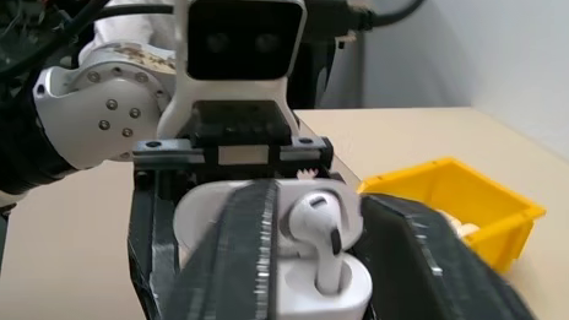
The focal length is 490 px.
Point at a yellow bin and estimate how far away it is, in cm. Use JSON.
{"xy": [450, 188], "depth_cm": 53.3}
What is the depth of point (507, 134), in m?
0.840
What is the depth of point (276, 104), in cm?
19.3
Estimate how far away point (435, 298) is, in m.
0.064
